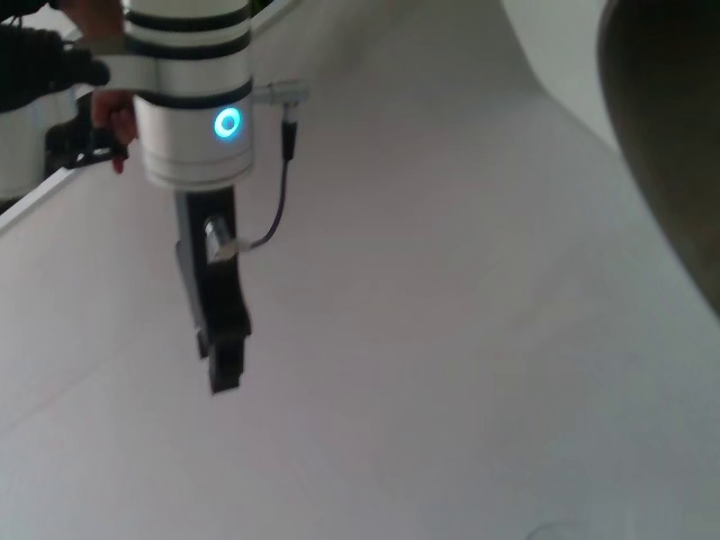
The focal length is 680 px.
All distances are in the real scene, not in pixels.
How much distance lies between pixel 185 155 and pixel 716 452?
0.433 m

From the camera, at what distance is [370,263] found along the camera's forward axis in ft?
2.152

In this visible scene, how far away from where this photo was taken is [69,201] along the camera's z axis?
0.806 metres

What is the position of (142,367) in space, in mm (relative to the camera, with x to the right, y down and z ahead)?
(-210, 94, 688)

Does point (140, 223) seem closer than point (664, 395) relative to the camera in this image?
No

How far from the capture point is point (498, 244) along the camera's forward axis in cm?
62.4

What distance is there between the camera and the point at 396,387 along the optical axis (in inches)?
23.68

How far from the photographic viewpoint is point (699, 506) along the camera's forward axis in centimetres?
49.7

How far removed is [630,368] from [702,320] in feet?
0.224

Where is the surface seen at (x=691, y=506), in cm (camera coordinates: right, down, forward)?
(24.4, 16.9, 49.8)

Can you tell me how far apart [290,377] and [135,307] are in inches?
7.78

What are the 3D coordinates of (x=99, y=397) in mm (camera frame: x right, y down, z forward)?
(-252, 124, 688)

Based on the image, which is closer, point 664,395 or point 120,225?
point 664,395

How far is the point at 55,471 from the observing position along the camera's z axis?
0.669 metres

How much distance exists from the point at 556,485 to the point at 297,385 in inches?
9.37

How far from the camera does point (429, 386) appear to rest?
0.592 metres

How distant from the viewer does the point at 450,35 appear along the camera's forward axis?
0.733m

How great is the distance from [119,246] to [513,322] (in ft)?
1.423

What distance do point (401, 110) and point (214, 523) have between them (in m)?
0.439

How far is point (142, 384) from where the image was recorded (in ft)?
2.232

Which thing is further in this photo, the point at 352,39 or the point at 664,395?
the point at 352,39
